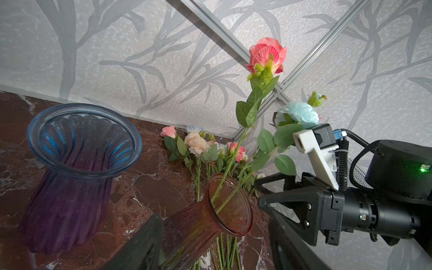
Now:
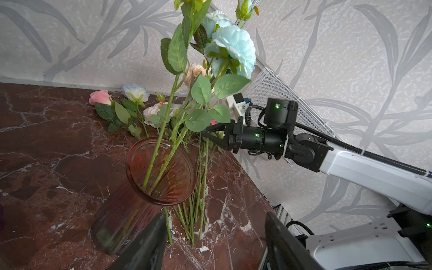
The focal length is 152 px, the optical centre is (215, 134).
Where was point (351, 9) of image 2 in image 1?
[406, 80]
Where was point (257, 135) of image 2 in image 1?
moved
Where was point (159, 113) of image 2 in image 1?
[210, 151]
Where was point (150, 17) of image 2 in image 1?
[216, 77]
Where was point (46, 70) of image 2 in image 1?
[140, 108]
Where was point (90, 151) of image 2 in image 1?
[156, 174]
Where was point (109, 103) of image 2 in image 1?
[174, 137]
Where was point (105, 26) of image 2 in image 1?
[185, 82]
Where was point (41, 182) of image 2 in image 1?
[125, 191]
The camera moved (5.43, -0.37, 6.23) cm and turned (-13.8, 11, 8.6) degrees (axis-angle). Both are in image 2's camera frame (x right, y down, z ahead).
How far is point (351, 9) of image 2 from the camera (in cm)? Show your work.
In image 1: (406, 80)
Lens distortion: small, but non-square pixels can throw off triangulation
Estimated depth ≈ 52.9 cm
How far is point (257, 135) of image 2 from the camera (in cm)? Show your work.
In image 1: it moved, so can't triangulate
Estimated depth ≈ 36.6 cm
